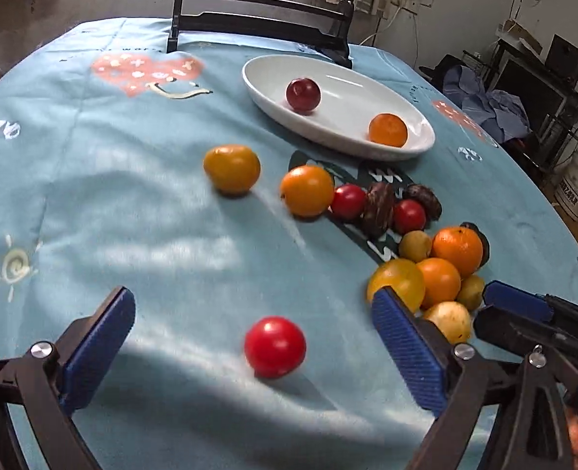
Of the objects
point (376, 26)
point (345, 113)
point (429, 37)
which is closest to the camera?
point (345, 113)

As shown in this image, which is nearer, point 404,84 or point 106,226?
point 106,226

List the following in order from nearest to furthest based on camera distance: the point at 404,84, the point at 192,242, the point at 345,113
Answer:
the point at 192,242, the point at 345,113, the point at 404,84

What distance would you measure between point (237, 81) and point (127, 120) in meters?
0.169

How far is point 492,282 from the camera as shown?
174 mm

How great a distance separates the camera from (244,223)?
20.6 cm

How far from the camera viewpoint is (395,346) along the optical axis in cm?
10.0

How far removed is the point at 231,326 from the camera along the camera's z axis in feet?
0.511

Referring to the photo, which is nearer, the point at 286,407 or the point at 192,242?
the point at 286,407

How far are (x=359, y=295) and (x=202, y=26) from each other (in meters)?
0.530

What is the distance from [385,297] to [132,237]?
5.90 inches

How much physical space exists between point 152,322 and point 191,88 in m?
0.281

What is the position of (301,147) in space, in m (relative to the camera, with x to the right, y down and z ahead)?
(0.014, -0.084, 0.283)

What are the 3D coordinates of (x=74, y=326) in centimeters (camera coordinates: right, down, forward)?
(-6.7, 3.2, 7.5)

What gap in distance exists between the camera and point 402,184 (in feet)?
0.970

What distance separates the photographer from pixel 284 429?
118 millimetres

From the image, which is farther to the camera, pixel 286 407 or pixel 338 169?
pixel 338 169

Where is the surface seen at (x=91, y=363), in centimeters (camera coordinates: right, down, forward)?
(-5.8, 4.1, 7.0)

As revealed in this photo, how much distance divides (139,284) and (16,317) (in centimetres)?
8.0

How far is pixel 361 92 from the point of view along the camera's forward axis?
422 mm

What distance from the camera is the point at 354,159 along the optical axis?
29.5cm

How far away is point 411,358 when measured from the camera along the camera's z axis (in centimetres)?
8.7

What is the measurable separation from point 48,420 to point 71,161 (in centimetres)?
21.9
